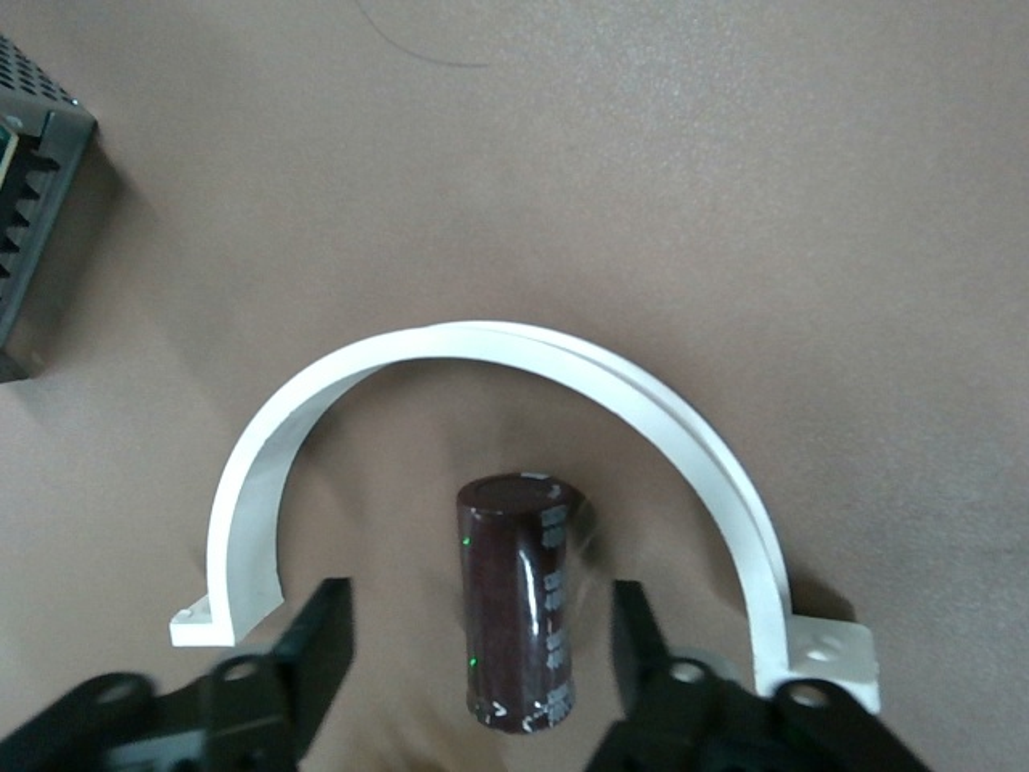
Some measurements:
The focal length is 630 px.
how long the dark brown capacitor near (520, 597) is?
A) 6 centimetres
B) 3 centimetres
A
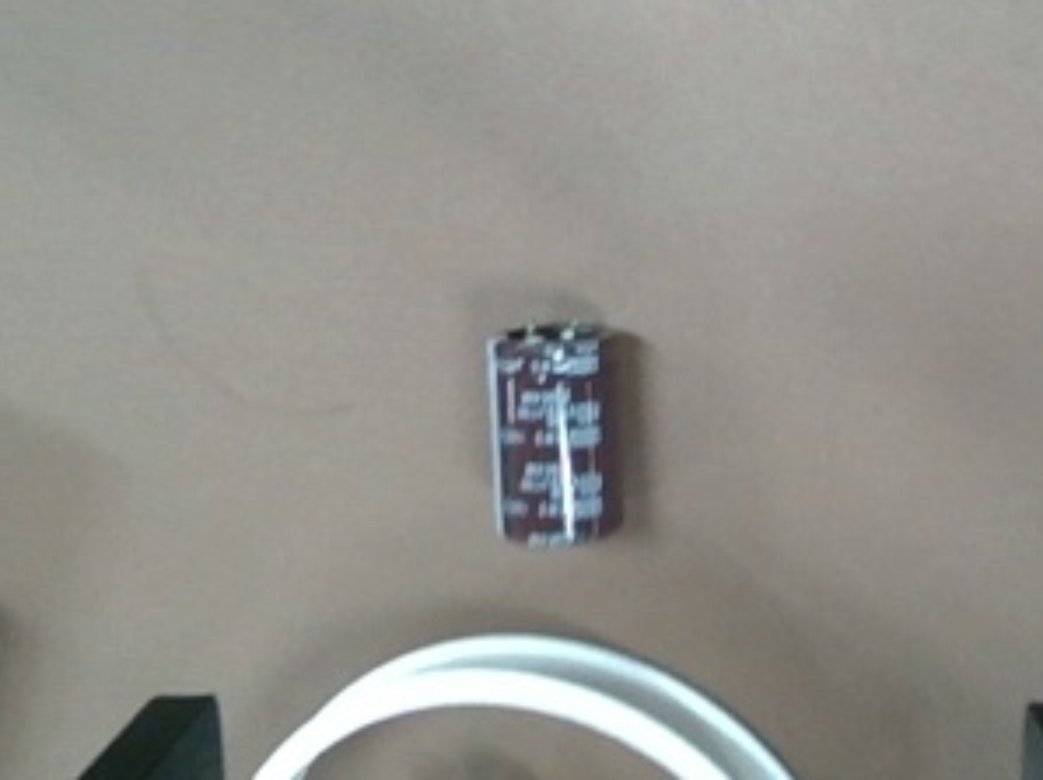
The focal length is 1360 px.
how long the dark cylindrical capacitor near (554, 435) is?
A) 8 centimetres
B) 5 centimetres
B
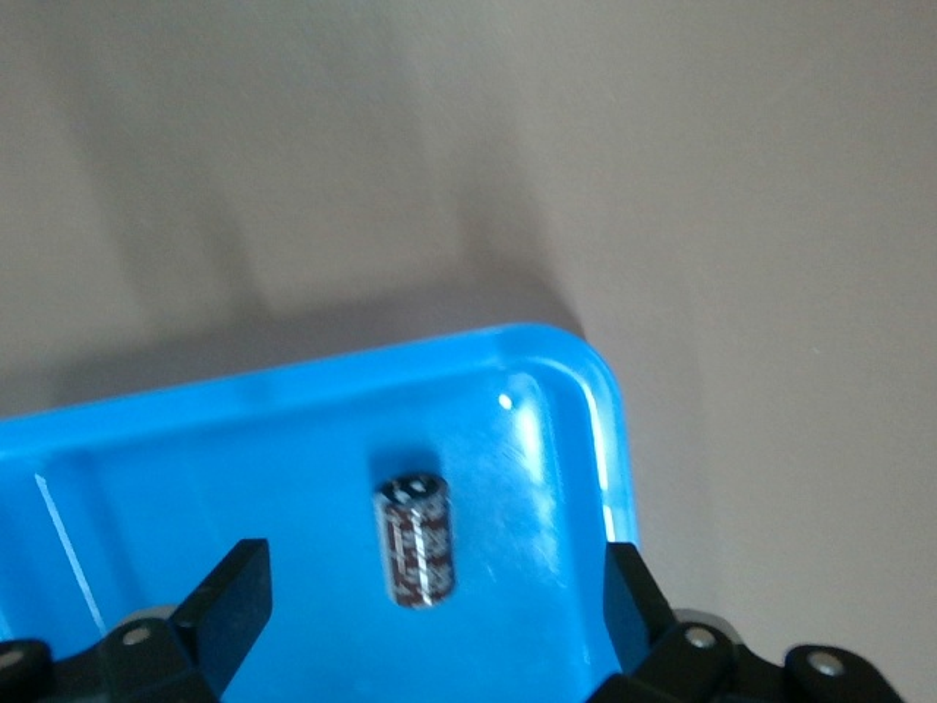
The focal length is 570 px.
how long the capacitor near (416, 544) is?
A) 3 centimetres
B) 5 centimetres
B
